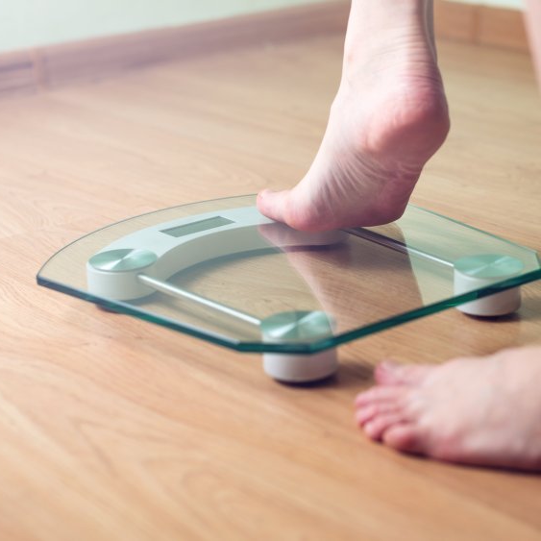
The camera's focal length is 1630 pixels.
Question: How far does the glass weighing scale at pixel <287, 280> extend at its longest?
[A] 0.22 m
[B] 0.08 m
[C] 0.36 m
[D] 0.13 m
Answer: C

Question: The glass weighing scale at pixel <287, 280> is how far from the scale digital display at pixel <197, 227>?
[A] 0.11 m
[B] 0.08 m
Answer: A

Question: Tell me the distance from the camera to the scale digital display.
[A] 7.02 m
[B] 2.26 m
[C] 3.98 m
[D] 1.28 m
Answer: D

